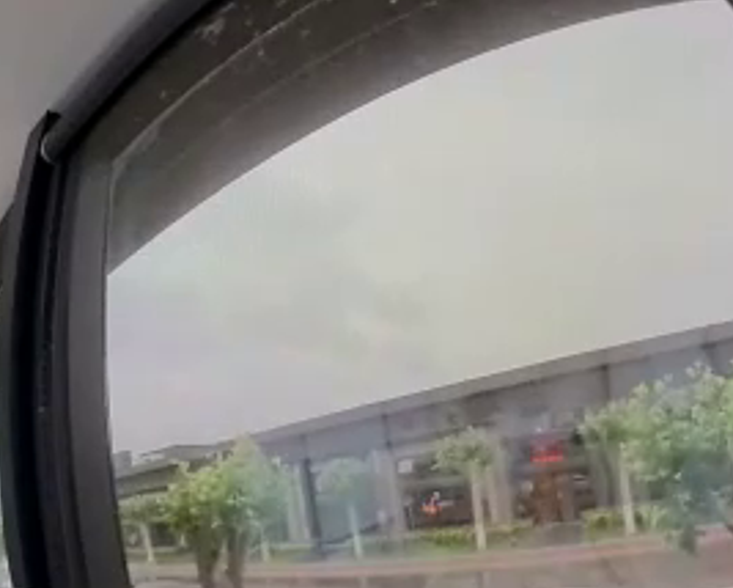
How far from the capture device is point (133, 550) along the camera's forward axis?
372 millimetres

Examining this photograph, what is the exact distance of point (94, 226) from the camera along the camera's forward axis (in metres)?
0.54

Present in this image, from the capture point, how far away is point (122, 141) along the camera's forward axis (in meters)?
0.56

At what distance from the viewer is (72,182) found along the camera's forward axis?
0.56 metres

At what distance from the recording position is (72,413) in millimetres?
426

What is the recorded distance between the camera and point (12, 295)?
0.47 metres

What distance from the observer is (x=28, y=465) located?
15.27 inches

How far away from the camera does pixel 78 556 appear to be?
352 mm

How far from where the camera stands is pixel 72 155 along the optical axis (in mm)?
568
